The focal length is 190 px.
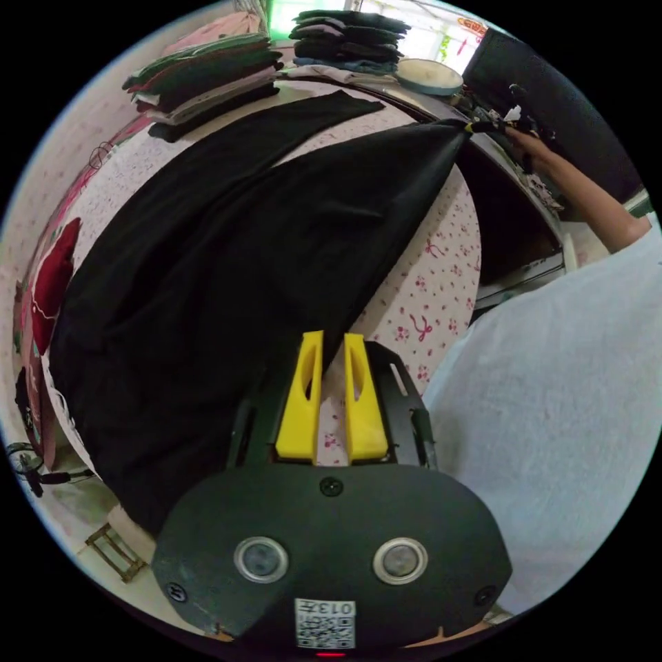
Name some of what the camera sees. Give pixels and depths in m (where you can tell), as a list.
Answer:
- black long pants (227, 276): 0.176 m
- flowered bedsheet (428, 290): 0.208 m
- round clock (428, 76)

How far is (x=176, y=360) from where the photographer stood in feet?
0.52

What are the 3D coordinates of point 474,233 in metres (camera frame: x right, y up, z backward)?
(0.225, 0.163, -0.235)

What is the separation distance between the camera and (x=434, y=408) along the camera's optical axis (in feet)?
0.57

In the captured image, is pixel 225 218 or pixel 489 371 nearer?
pixel 489 371

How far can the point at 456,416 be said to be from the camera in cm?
14.1

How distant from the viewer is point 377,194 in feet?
0.69

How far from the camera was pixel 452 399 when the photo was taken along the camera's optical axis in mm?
158

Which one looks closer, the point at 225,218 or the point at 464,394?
the point at 464,394

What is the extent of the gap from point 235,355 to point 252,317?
0.04 metres

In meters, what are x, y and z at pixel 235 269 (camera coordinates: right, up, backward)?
(-0.101, 0.068, -0.178)

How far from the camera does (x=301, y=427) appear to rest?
0.07 metres

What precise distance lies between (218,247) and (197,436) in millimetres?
201

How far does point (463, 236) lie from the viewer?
0.752 ft

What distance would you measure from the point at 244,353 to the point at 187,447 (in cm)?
12.5

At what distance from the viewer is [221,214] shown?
18.2cm
